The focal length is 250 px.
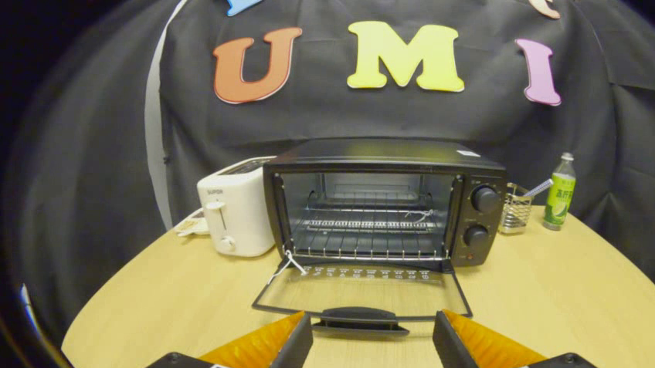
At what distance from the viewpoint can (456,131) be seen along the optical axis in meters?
0.627

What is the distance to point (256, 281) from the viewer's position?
1.137 feet

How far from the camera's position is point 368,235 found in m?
0.400

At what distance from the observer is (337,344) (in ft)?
0.726

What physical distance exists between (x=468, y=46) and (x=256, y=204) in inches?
30.88

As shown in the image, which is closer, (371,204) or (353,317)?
(353,317)

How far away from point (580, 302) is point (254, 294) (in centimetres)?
50.1

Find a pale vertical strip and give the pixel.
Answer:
[152, 130]

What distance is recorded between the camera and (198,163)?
2.543 feet

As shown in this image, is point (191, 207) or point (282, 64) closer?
point (282, 64)

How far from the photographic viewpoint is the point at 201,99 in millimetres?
717

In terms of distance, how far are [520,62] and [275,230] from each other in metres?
0.891

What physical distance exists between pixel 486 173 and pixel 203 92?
850mm

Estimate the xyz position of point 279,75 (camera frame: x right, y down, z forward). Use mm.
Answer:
(-162, -382, 678)

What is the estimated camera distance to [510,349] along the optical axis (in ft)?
0.198

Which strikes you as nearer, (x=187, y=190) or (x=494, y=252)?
(x=494, y=252)

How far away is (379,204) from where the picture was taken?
500 millimetres

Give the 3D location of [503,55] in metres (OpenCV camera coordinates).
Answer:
(0.515, -0.519, 0.543)
